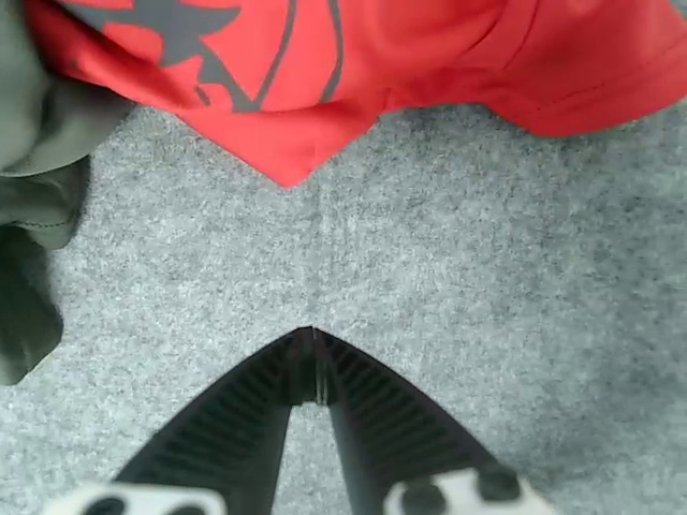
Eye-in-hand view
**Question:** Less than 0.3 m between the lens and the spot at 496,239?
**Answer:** Yes

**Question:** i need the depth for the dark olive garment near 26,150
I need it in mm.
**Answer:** 156 mm, roughly.

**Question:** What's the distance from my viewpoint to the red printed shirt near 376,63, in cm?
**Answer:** That's 14.6 cm.

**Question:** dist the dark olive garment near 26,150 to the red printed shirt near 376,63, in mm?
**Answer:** My estimate is 115 mm.

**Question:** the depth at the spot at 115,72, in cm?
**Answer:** Roughly 14.7 cm.

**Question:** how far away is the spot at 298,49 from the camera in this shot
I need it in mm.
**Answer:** Estimated at 151 mm.

